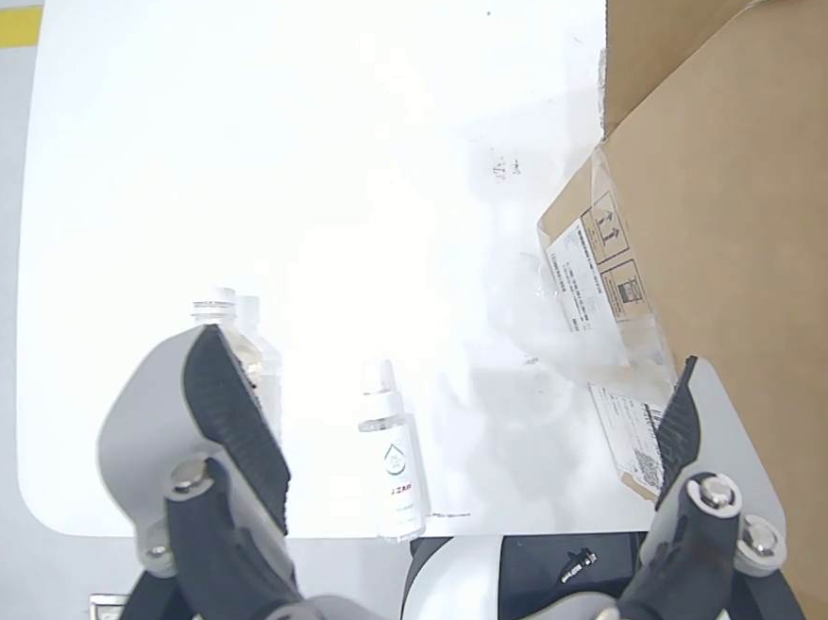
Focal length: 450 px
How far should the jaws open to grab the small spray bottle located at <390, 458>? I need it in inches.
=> For the small spray bottle located at <390, 458>, the width is 1.5 inches.
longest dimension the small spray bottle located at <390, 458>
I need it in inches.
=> The physical length of the small spray bottle located at <390, 458> comes to roughly 5.4 inches.
